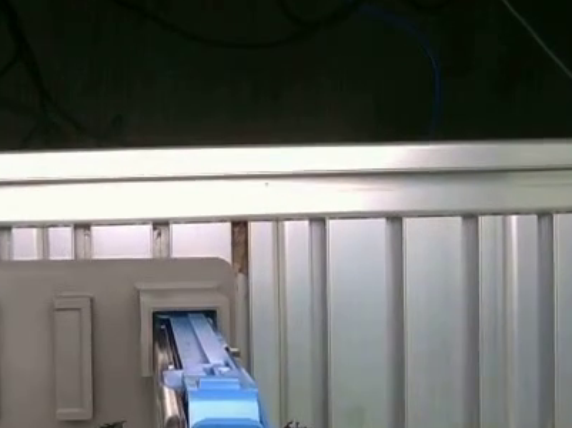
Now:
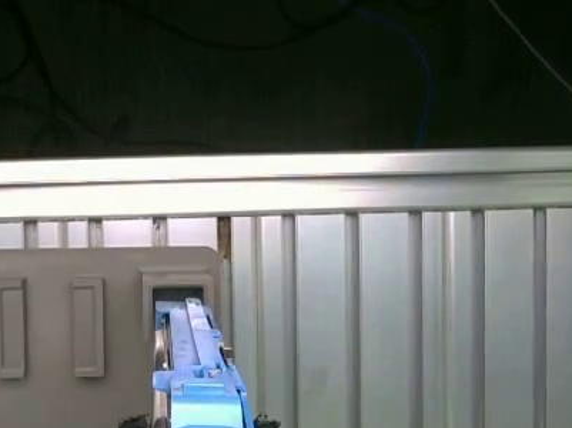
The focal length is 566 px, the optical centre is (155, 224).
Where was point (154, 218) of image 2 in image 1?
[155, 224]
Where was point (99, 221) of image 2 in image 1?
[87, 227]
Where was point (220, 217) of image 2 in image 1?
[235, 222]
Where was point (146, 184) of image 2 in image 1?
[144, 182]
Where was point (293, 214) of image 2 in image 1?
[323, 219]
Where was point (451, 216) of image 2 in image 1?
[513, 220]
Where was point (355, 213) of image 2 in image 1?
[398, 217]
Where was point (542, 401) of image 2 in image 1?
out of view
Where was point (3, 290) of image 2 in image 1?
out of view
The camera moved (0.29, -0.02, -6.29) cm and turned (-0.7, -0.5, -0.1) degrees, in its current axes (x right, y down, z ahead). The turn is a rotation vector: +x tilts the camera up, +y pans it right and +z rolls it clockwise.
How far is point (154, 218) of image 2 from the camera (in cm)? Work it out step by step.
Match in image 1: (155, 224)
Lens distortion: small
With the camera's turn undone = (155, 224) rotated by (0.7, 0.5, 0.1) degrees = (160, 217)
Shift in x = 160 - 154 = 6 px, too small to triangulate
Depth by eye: about 35.0 cm
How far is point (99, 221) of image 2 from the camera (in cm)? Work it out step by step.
Match in image 1: (87, 227)
Lens distortion: small
With the camera's turn undone = (87, 227) rotated by (0.7, 0.5, 0.1) degrees = (92, 220)
Shift in x = 92 - 99 = -7 px, too small to triangulate
Depth by eye: about 34.9 cm
